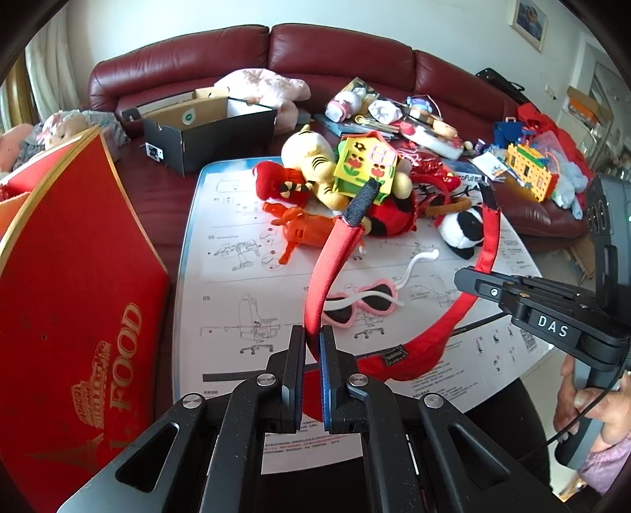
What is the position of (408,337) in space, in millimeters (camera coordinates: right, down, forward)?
(123, 89, 292)

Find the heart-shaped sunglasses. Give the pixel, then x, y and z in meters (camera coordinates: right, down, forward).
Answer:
[355, 304], at (0.055, 0.046, 0.315)

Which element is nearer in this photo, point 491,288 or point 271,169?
point 491,288

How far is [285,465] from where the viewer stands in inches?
7.41

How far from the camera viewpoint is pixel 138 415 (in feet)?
0.581

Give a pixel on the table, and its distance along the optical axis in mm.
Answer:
(493,375), 260 mm

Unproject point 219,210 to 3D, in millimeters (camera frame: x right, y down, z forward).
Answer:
(-165, -105, 397)

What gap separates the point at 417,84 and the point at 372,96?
336 mm

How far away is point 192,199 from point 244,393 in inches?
17.29

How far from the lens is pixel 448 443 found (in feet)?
0.149

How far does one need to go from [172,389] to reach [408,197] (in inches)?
16.54

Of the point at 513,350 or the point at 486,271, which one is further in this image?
the point at 513,350

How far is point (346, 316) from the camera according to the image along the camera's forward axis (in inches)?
11.95

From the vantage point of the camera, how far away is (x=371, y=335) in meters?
0.290

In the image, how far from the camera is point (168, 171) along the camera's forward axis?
486mm

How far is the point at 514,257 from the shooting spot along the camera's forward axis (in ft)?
1.418

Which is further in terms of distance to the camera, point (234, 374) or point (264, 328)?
point (264, 328)

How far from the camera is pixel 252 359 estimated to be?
25.6 centimetres

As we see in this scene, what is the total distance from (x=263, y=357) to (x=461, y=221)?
1.208 feet
